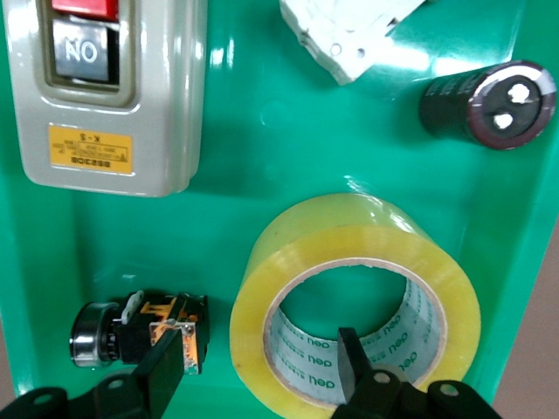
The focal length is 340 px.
**Point to a green tray, then give the depth in meters.**
<245, 183>, 0.177 meters

**Where along the depth axis is the surface at <131, 327>, counting from the camera?**
0.173 meters

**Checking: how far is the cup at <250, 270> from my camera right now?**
No cup visible

**Is the surface at <182, 308> more distant from the camera than 0.075 meters? (Y/N)**
Y

**Point to the tape.**
<354, 301>

